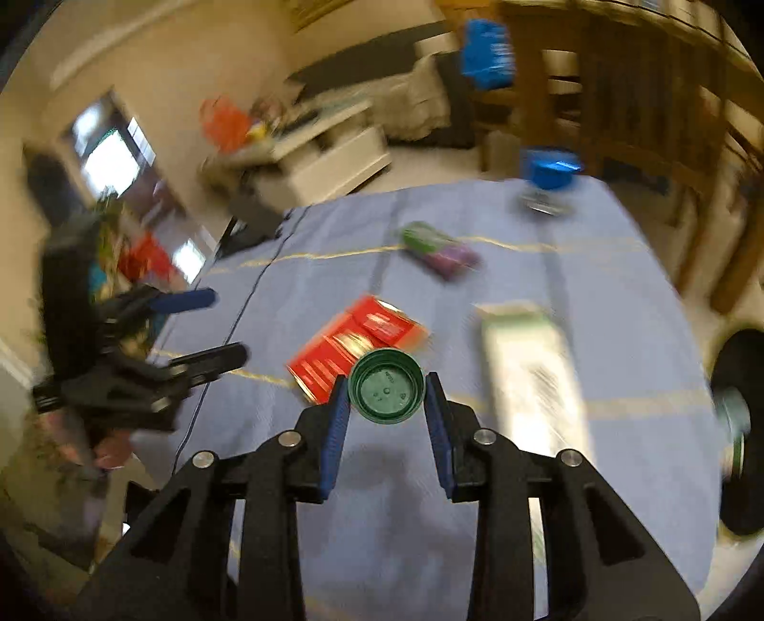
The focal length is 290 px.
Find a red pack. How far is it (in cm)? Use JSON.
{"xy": [354, 344], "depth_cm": 21.8}
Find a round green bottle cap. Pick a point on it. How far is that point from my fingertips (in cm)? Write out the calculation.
Where the fingertips would meet: at (388, 389), depth ≈ 12.9 cm
Round green bottle cap: at (386, 390), depth ≈ 11.4 cm
Ahead = object depth − fingertip depth = 11.4 − 12.9 = -1.5 cm
Right of the fingertips ≈ -0.1 cm
Down from the fingertips ≈ -0.4 cm
Total distance = √(ahead² + right² + down²) = √((-1.5)² + (-0.1)² + (-0.4)²) = 1.6 cm
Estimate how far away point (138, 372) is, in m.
0.11
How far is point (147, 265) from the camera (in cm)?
143.0
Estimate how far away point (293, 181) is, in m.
1.19
